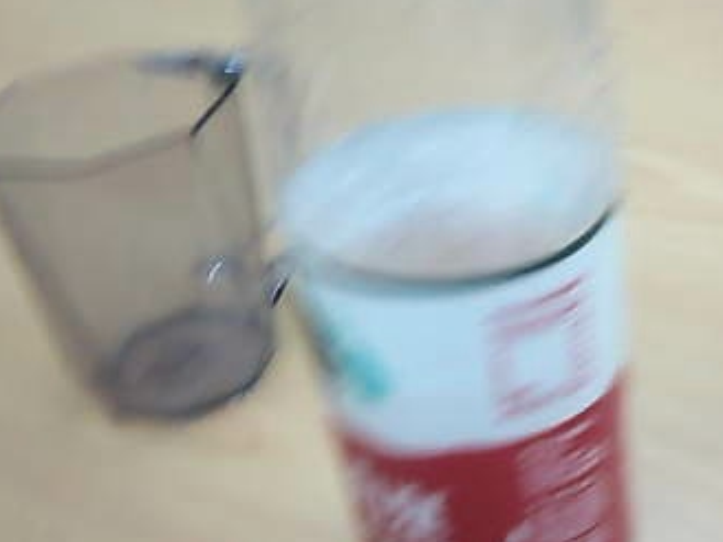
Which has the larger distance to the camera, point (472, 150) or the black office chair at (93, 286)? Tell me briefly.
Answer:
I'd need a view that shows the black office chair, and this one doesn't.
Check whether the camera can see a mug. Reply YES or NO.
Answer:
YES
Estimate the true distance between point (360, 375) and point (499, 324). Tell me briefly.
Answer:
In the real scene, point (360, 375) and point (499, 324) are separated by 1.1 inches, point to point.
